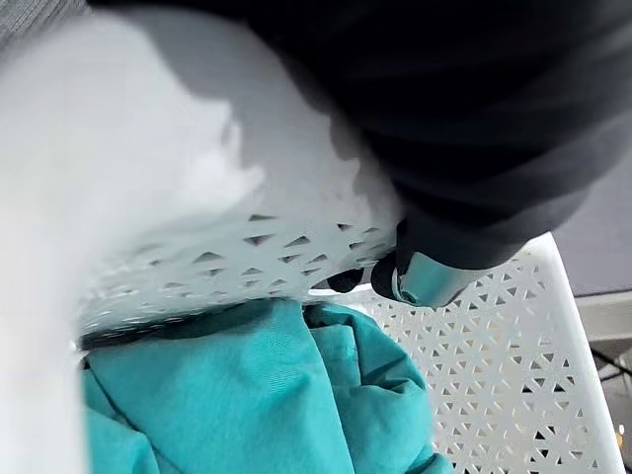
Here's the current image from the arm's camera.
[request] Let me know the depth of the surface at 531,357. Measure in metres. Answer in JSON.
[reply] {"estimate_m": 0.165}
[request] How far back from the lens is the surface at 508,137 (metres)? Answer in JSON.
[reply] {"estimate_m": 0.050}
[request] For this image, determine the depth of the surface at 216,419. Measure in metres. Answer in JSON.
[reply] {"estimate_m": 0.088}
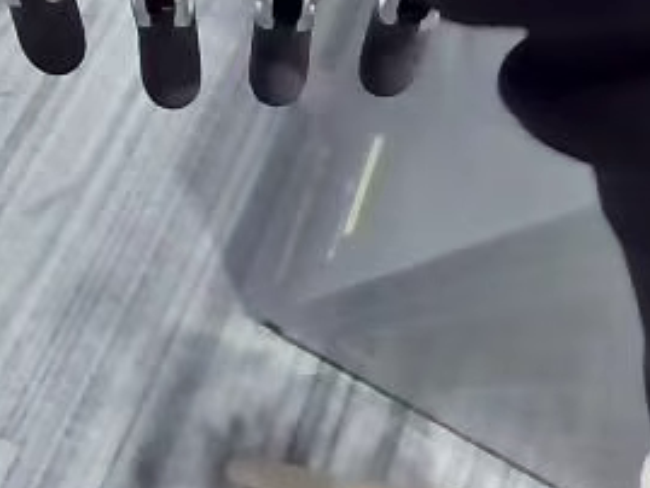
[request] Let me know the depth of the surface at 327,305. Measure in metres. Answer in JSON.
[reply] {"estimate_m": 0.621}
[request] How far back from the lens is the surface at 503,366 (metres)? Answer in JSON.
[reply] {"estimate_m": 0.574}
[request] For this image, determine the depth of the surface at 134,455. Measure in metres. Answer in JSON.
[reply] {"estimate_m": 0.585}
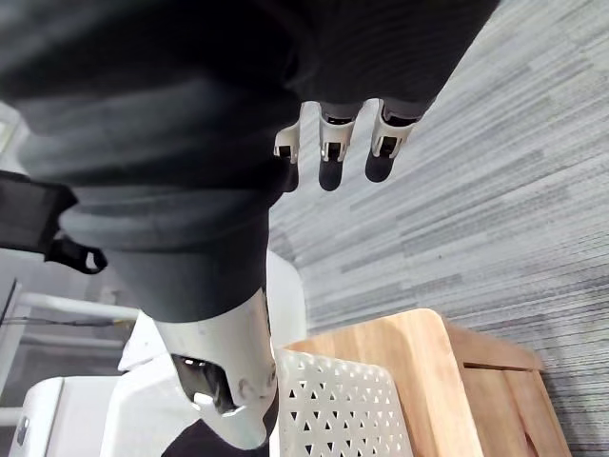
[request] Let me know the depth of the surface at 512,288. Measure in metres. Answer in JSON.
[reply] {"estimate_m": 0.519}
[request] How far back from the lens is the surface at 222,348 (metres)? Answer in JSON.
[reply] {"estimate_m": 0.070}
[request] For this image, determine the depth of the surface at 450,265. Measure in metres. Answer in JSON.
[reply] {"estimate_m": 0.610}
